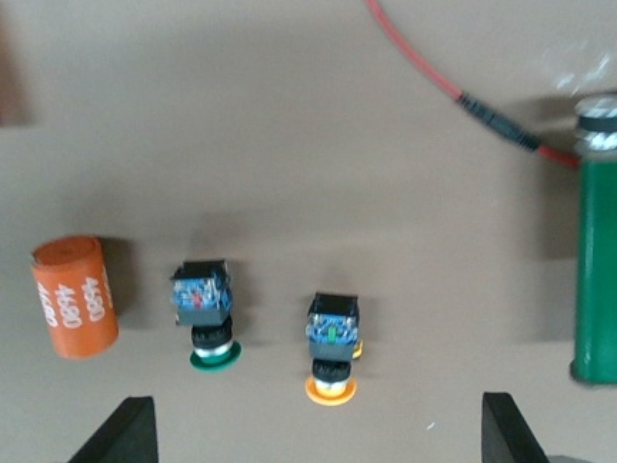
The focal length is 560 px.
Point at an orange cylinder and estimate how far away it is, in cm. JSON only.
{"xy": [69, 266], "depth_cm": 37.7}
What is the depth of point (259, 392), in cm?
45.9
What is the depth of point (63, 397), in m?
0.478
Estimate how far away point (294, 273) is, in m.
0.410
